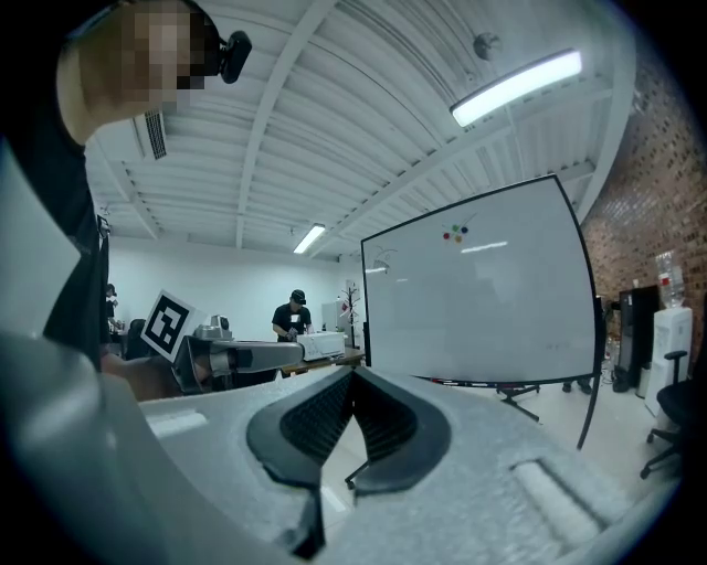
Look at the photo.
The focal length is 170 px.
[request] From the camera, how far is the point at 361,369?
[reply] 10 cm.
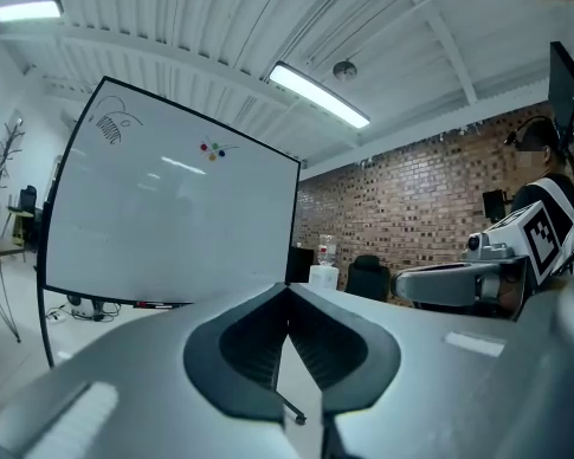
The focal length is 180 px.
[request] From the camera, how far is the point at 218,58?
[reply] 131 cm.
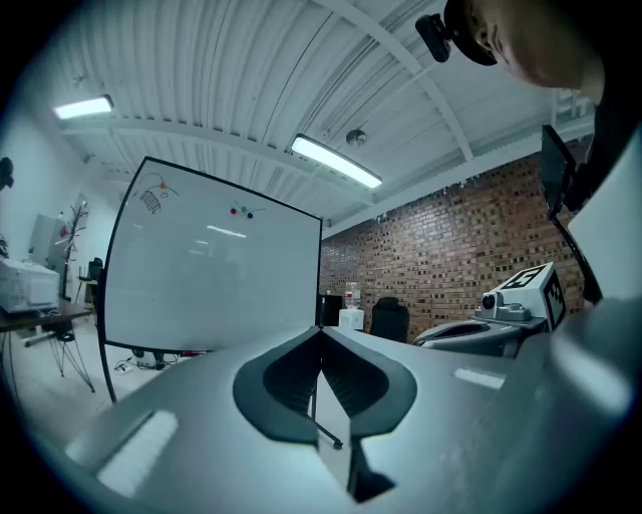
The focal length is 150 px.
[request] From the camera, how far is the point at 355,314?
[reply] 226 cm.
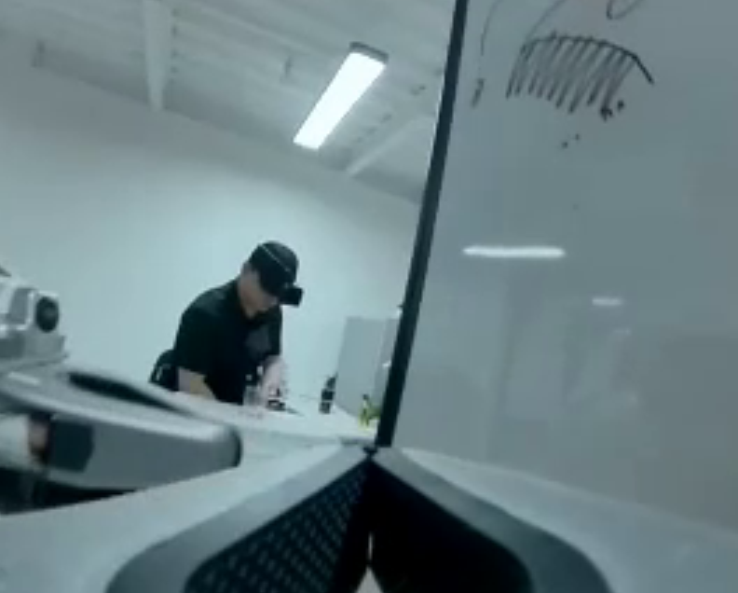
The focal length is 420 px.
[request] From the camera, how far is the point at 68,132?
[reply] 275 cm.
